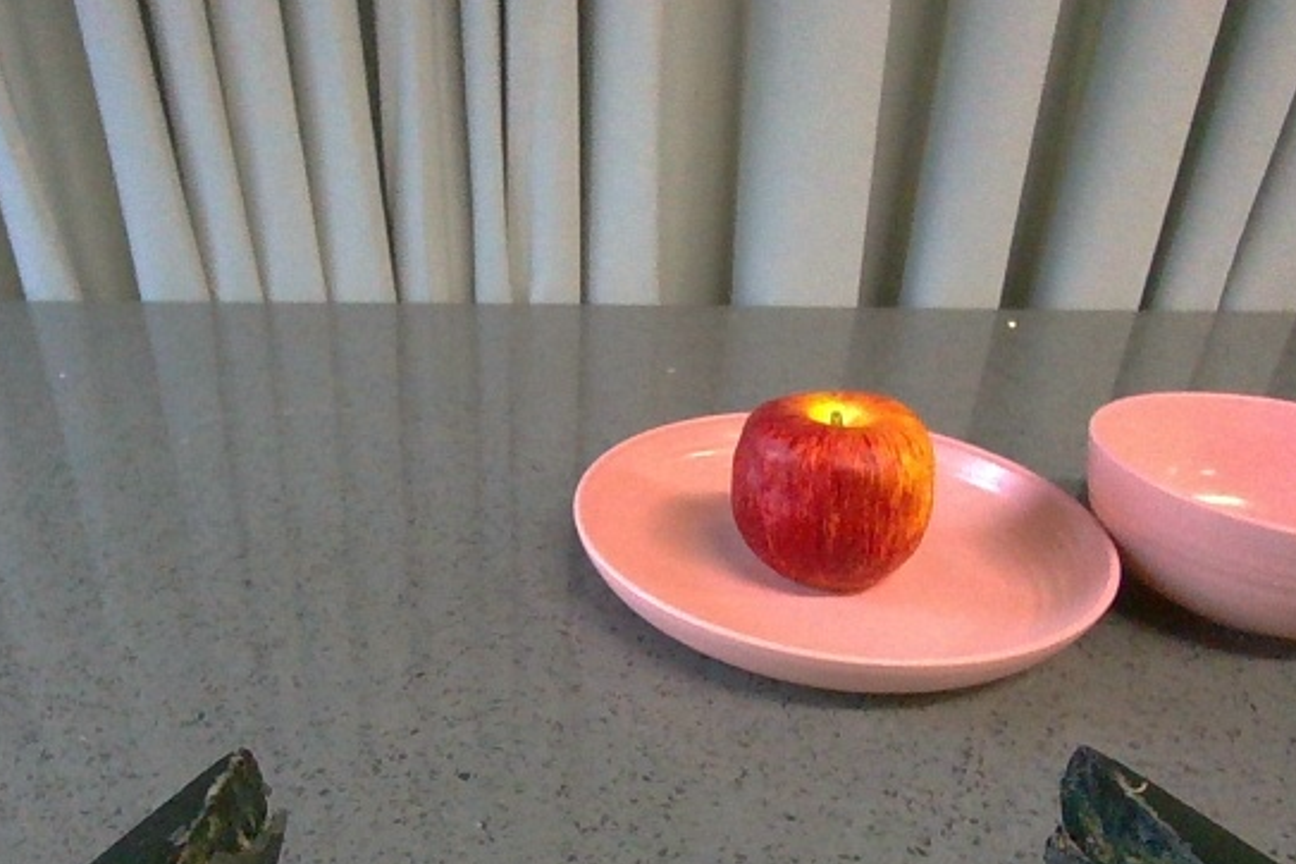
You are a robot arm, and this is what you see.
Ignore everything else; how wide is the apple in cm? Answer: ~6.8 centimetres
How far into the scene is the plate, counting from the camera in cm? Answer: ~36.8 centimetres
The apple is how far from the camera in cm? Answer: ~31.2 centimetres
Straight-line distance, the apple at [836, 488] to the plate at [681, 562] in cm? Answer: ~7.5 centimetres
